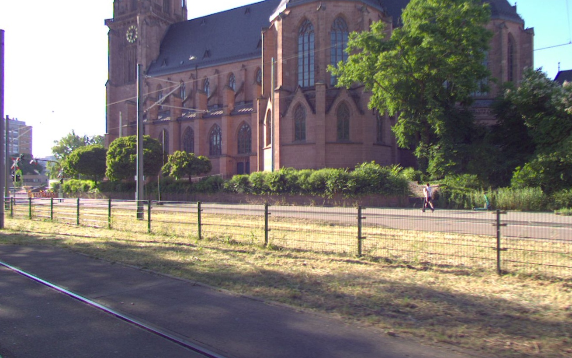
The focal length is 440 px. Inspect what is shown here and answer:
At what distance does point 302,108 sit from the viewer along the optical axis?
45229 millimetres

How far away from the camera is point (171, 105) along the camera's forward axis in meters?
66.0

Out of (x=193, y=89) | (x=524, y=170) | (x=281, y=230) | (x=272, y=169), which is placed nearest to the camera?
(x=281, y=230)

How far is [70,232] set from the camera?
31.6 feet

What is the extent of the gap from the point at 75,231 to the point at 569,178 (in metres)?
30.3

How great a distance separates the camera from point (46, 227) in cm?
1045

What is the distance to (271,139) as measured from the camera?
41.1 meters

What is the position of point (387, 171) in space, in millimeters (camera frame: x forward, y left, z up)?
(33858, -7749, 539)

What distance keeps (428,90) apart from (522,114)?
9.27 meters

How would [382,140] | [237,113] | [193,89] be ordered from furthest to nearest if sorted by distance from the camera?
[193,89] → [237,113] → [382,140]

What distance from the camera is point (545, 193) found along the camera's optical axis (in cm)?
2872

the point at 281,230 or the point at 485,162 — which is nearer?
the point at 281,230

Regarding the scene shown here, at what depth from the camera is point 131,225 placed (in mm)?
10885

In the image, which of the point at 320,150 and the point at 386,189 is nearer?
the point at 386,189

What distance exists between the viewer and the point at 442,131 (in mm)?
34757

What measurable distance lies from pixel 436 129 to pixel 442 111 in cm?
662

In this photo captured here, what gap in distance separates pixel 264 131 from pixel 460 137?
72.7 ft

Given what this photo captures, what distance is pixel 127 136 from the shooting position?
5323 cm

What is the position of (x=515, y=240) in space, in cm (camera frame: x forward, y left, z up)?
(905, -463, -122)

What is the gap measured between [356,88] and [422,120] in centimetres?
1000

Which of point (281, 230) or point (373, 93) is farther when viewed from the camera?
point (373, 93)

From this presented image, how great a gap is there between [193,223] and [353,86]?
36217 millimetres

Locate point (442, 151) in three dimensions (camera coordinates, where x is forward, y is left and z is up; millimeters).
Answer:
(34747, -12159, 2086)
